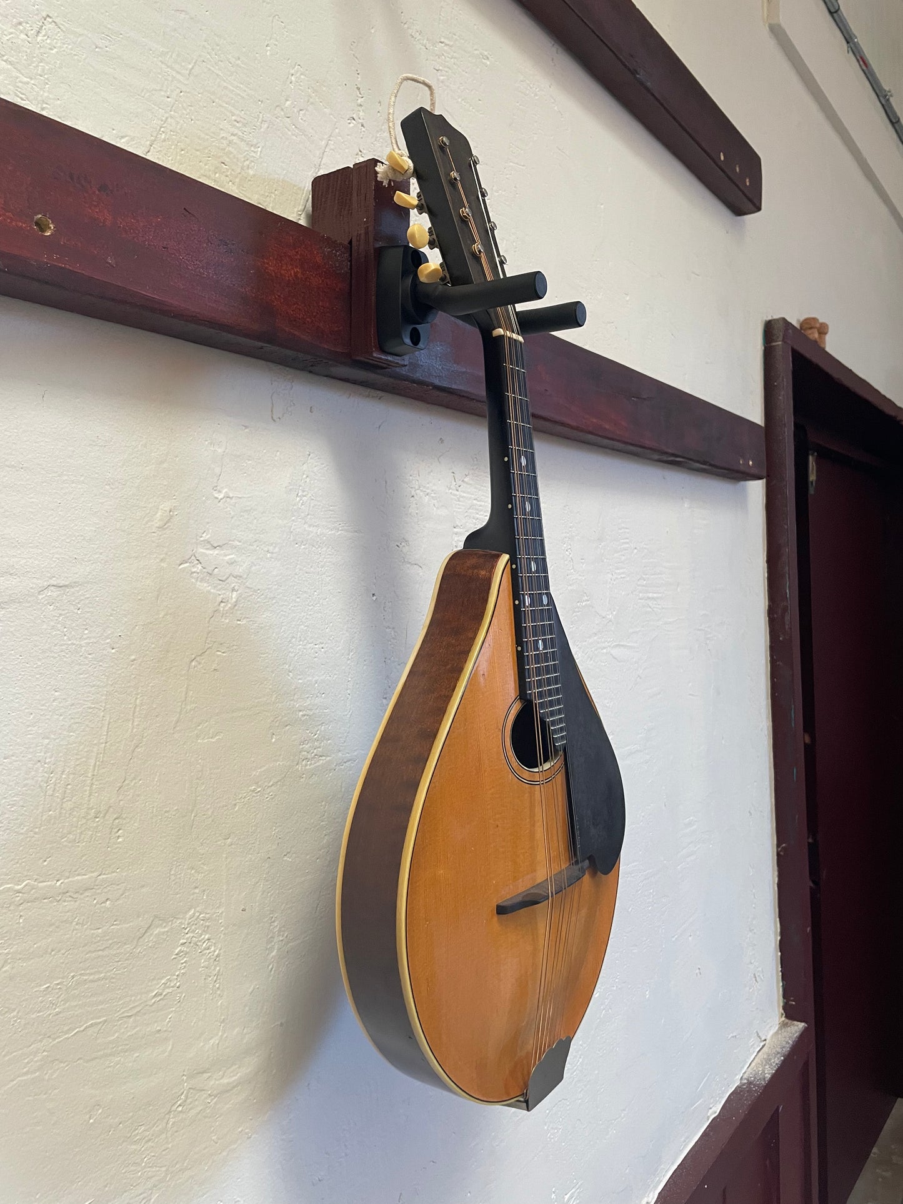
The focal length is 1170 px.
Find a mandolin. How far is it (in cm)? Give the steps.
Location: (480, 730)
Edges: (437, 115), (488, 1098)
Apparent size = √((488 - 437)² + (1098 - 115)²) = 984 px
True size ≈ 62.2 cm
Depth = focal length · true size / apparent size = 1170 · 62.2 / 984 = 74.0 cm
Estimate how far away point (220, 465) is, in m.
0.736
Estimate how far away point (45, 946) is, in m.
0.641
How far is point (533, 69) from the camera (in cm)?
103.1
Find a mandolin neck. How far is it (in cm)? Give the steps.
Location: (522, 527)
Edges: (496, 335), (558, 746)
Apparent size = √((558 - 496)² + (746 - 335)²) = 416 px
True size ≈ 27.2 cm
Depth = focal length · true size / apparent size = 1170 · 27.2 / 416 = 76.5 cm
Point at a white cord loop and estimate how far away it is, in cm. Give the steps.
Location: (396, 153)
Edges: (387, 183), (414, 76)
Apparent size = √((414 - 387)² + (183 - 76)²) = 110 px
True size ≈ 7.0 cm
Depth = focal length · true size / apparent size = 1170 · 7.0 / 110 = 74.5 cm
